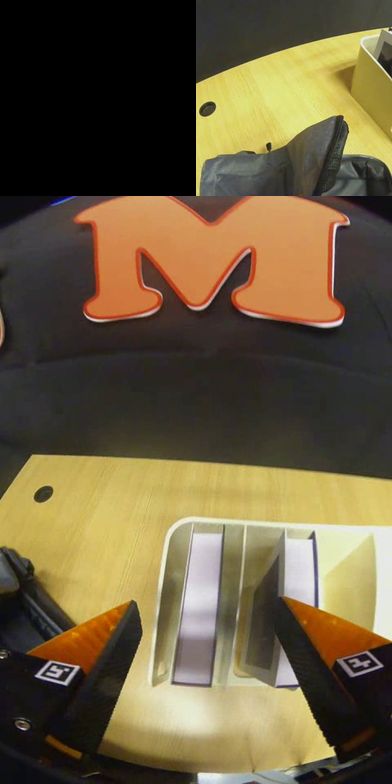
What's the distance to the schoolbag at column 251, row 186 from the camera position?
346 millimetres

Nearer to camera: the point at column 207, row 15, or the point at column 376, row 19?
the point at column 207, row 15

Quick one: depth of the point at column 353, row 122?
474 millimetres

Is the point at column 203, row 73 or is the point at column 381, row 11 the farther one from the camera?
the point at column 381, row 11

Depth reading at the point at column 370, row 115?
486 millimetres

Range to the point at column 346, row 93?
548 millimetres

